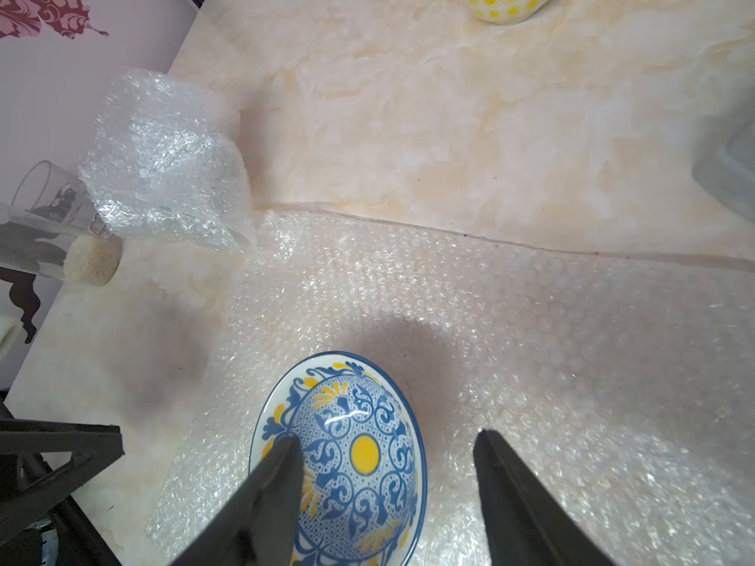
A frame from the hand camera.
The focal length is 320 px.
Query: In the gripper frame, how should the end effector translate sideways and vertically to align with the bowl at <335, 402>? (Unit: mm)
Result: 40 mm left and 90 mm down
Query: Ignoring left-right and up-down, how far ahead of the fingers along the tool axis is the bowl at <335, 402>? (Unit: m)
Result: 0.103 m
